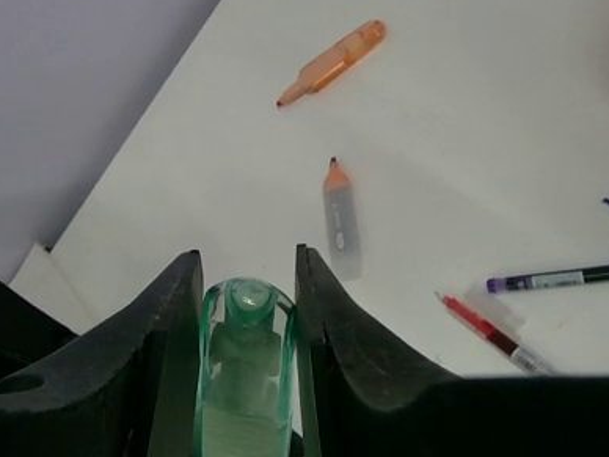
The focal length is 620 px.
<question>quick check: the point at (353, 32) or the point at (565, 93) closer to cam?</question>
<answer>point at (565, 93)</answer>
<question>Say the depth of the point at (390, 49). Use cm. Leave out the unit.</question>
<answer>51.9</answer>
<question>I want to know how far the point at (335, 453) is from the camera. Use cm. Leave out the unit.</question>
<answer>5.3</answer>
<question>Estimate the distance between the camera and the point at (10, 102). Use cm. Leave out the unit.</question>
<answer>59.9</answer>
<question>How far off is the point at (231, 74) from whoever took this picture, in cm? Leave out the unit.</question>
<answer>61.4</answer>
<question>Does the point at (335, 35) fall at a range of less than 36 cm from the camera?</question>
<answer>nope</answer>
